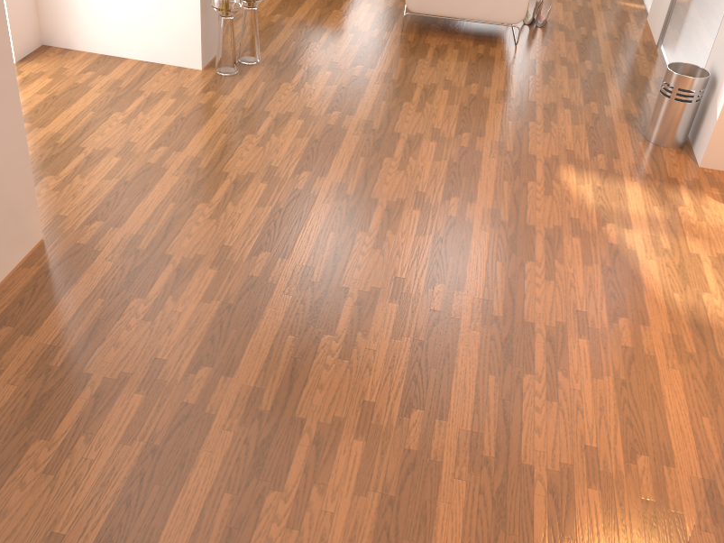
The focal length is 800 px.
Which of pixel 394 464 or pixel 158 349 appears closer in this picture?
pixel 394 464

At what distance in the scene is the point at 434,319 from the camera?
334 centimetres

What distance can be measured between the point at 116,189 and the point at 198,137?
27.7 inches

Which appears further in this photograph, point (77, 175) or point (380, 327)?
point (77, 175)

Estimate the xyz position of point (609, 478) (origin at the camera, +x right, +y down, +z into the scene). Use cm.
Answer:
(84, 70, 273)

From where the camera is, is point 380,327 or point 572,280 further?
point 572,280

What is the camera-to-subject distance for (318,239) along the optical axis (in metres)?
3.75

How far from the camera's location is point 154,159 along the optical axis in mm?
4224

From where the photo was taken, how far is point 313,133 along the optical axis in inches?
183

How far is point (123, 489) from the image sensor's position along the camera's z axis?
249 cm

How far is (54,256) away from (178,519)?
152 centimetres

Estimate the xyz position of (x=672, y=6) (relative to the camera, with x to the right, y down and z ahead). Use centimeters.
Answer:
(241, -205, 628)

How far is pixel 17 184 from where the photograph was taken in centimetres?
326

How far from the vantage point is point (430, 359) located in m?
3.14

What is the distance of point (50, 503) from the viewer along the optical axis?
242 cm

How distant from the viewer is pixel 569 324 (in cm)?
341

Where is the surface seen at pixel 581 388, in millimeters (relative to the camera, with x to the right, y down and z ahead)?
(844, 449, 3089)

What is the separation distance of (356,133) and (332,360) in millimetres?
1995

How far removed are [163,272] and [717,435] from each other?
7.49ft

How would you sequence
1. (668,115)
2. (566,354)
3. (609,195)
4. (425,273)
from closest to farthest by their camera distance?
(566,354) → (425,273) → (609,195) → (668,115)

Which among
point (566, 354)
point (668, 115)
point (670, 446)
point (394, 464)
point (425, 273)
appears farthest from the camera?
point (668, 115)

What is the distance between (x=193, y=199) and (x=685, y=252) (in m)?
2.44

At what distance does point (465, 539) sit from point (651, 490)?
2.30ft
